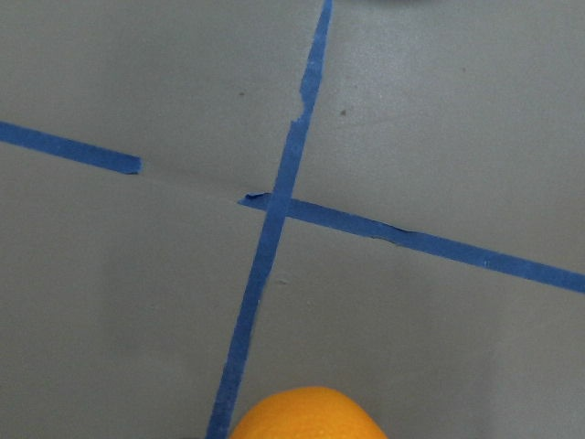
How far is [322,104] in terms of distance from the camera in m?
0.225

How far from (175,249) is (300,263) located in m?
0.062

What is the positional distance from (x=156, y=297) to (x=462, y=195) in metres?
0.164

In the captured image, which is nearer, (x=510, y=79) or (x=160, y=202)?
(x=160, y=202)

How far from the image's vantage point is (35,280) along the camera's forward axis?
7.89 inches

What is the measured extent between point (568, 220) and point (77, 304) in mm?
255

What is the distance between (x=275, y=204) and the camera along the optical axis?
215 mm

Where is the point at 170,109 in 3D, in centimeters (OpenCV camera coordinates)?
(-6.3, -5.6, 21.8)

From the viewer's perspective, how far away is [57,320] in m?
0.199

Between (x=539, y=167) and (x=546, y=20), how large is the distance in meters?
0.089

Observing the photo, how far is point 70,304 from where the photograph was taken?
0.657ft

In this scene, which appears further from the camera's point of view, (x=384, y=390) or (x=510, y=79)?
(x=510, y=79)

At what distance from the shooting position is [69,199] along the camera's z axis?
207mm

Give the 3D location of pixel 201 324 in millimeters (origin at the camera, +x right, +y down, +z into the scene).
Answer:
(-44, 51, 204)

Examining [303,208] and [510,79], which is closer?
[303,208]

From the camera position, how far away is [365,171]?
0.221 meters

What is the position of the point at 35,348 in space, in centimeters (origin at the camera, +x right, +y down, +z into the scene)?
(-12.0, 6.1, 19.6)

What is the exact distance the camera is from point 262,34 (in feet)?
0.747

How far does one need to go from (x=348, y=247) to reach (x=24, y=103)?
0.587ft

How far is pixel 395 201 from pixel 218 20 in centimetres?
13.5

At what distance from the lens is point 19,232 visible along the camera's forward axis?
0.203m
